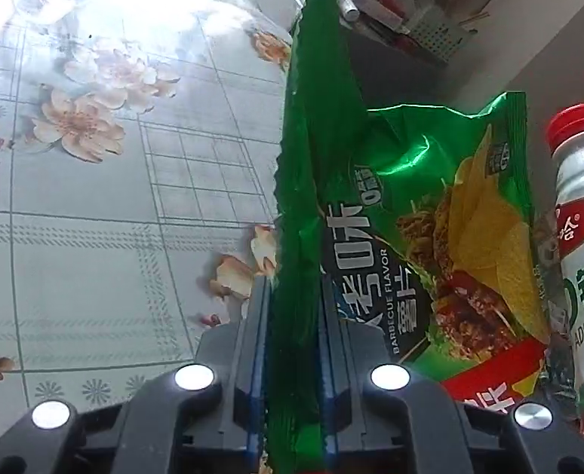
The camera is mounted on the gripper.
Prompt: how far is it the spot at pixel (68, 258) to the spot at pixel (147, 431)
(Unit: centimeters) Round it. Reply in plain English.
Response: It comes to 21 cm.

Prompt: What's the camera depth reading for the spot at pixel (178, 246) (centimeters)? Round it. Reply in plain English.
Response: 30 cm, roughly.

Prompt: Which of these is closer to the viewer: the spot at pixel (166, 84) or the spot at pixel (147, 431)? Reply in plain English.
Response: It's the spot at pixel (147, 431).

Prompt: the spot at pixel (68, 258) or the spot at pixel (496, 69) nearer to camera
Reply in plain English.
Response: The spot at pixel (68, 258), I think.

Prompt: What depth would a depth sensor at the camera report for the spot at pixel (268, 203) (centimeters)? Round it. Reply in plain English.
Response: Depth: 37 cm.

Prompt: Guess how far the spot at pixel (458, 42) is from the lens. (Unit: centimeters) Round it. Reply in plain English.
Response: It's about 120 cm away.

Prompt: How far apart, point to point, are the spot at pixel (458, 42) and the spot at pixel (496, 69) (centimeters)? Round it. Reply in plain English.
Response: My estimate is 15 cm.

